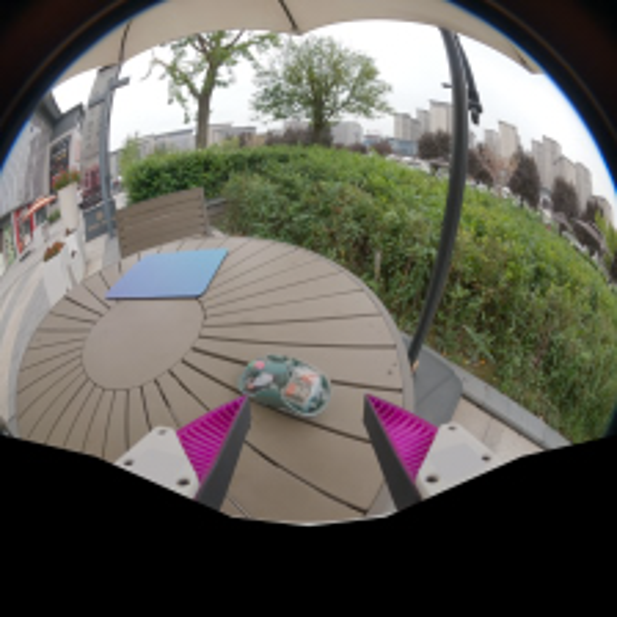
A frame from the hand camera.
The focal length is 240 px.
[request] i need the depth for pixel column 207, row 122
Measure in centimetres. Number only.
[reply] 336.1
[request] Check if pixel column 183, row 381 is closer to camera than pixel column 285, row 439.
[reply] no
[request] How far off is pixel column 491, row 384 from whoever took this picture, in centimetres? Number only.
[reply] 106.9
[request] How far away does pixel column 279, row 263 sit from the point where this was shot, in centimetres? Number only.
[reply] 50.6
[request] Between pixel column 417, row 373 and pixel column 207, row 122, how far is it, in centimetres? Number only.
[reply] 525.8
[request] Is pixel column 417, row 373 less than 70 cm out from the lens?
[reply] no
